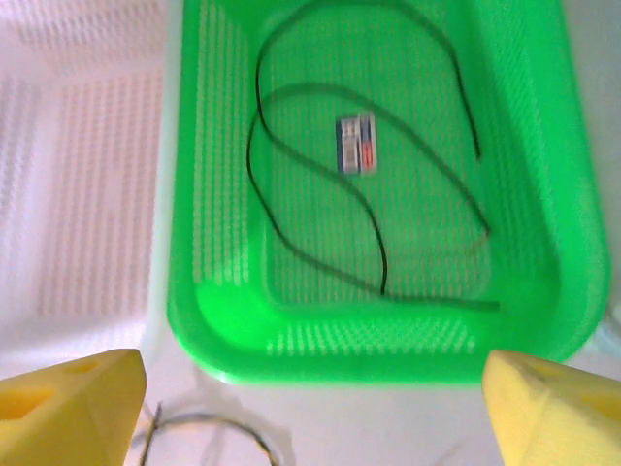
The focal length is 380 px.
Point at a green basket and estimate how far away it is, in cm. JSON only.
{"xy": [194, 311], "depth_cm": 25.5}
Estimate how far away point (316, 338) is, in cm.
26.4
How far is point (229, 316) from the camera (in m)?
0.28
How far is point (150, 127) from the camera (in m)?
0.40
